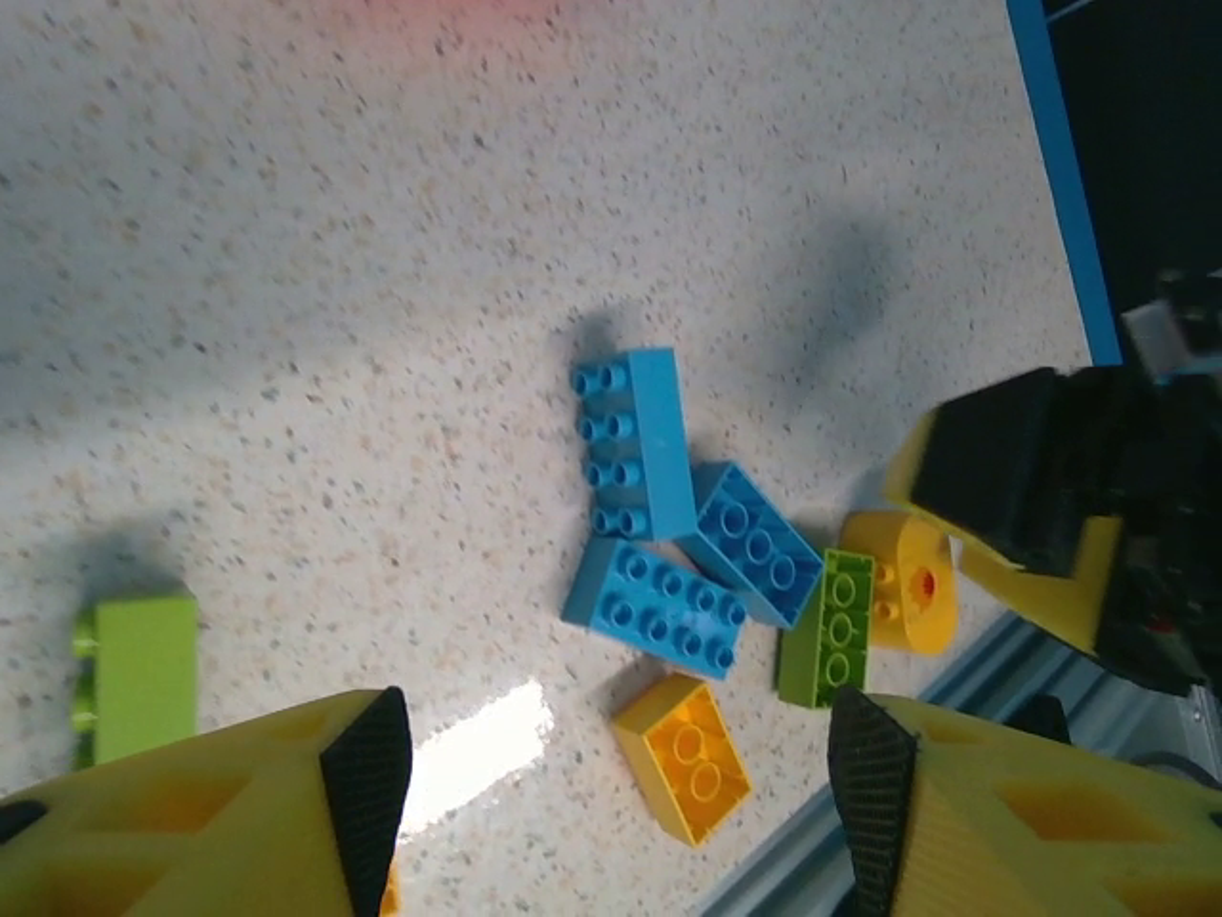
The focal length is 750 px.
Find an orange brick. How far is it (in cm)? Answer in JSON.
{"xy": [688, 755], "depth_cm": 25.9}
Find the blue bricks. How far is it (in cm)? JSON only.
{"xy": [657, 608], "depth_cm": 25.7}
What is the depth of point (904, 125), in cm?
38.6
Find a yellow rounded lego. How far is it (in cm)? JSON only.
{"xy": [902, 579], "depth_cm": 31.5}
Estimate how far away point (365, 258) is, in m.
0.23
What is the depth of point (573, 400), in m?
0.27
